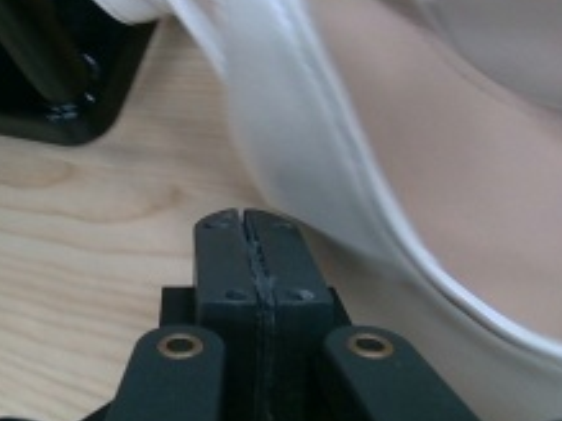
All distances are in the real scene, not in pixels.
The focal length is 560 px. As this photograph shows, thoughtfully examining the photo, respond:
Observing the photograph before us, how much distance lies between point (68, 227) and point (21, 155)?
1.21 inches

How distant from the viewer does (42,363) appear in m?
0.129

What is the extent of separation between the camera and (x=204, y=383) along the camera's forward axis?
0.208 ft

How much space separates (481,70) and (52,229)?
0.114m

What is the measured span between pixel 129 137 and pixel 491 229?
0.096 m

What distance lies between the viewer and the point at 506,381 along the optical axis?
9.8cm

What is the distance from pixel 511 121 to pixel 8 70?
0.132 meters

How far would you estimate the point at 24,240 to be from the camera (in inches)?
5.68

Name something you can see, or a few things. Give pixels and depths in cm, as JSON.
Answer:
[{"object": "side shoe", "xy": [553, 201], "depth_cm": 11.4}]

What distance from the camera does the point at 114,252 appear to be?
0.141m

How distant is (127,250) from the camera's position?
0.141 metres

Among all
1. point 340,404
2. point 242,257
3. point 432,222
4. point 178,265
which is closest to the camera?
point 340,404

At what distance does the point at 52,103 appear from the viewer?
14.6 cm

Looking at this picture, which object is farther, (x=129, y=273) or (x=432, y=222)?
(x=129, y=273)

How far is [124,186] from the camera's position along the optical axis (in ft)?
0.489

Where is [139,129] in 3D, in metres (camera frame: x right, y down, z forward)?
(-0.041, -0.023, 0.157)

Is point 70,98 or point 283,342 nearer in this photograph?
point 283,342

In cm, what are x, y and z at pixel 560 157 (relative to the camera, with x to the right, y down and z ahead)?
(5.4, -1.0, 12.0)
